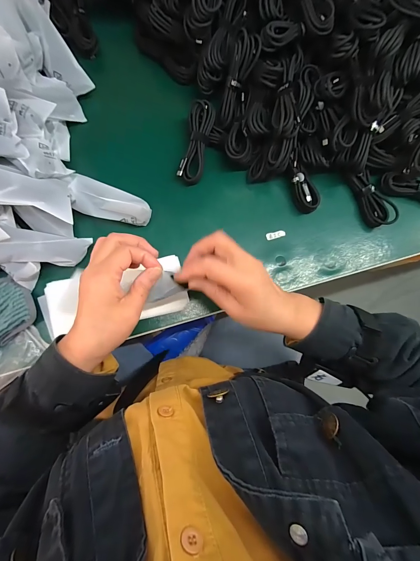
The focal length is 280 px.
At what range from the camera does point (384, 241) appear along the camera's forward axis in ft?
1.387

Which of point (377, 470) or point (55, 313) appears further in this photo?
point (55, 313)

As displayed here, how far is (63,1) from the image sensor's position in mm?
410

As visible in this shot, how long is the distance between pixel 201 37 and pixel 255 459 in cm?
48.4

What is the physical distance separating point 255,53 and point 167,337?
0.494m

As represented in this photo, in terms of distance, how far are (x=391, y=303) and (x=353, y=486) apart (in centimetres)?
124.0

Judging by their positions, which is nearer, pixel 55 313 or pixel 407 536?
pixel 407 536

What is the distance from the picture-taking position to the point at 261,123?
372 millimetres

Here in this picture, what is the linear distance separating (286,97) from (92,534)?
46.3 cm

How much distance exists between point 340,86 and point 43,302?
0.495 m

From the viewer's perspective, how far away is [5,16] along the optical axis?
0.329 meters

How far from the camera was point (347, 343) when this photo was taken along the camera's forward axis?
0.298m

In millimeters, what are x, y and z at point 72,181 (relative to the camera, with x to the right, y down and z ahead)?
(-178, -128, 360)

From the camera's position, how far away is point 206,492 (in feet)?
0.588

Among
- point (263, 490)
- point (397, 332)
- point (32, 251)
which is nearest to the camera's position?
point (263, 490)

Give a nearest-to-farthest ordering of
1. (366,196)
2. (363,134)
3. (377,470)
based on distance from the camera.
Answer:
(377,470), (363,134), (366,196)

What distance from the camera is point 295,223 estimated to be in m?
0.420

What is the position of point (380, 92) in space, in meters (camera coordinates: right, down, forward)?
(0.201, -0.221, 0.328)

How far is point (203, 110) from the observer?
38.9 cm

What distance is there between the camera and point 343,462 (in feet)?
0.654

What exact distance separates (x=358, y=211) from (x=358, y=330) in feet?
0.710

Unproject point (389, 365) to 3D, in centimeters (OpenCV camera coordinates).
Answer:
(19.1, 9.1, 29.7)
